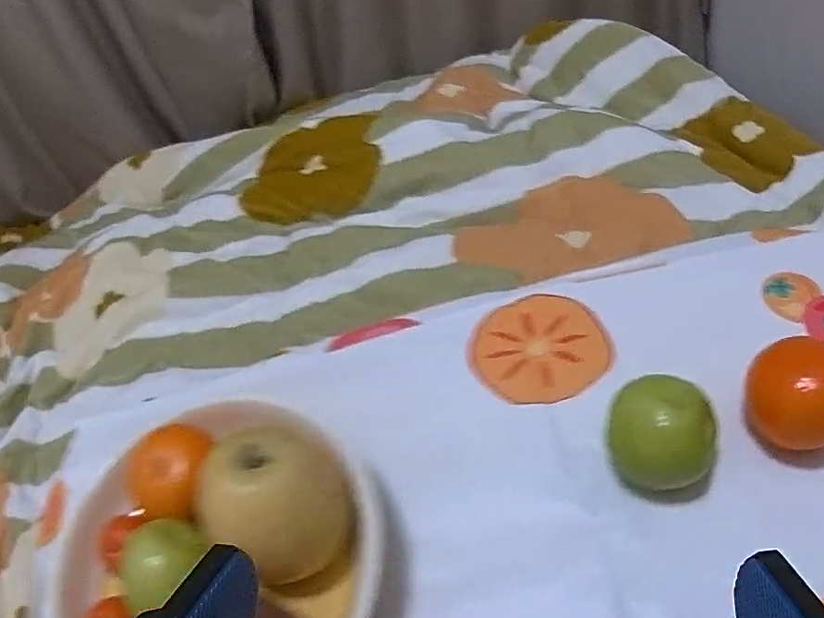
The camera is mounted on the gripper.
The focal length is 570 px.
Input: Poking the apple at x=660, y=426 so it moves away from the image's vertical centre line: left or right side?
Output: left
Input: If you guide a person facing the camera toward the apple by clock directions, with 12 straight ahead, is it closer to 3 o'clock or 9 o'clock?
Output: 9 o'clock
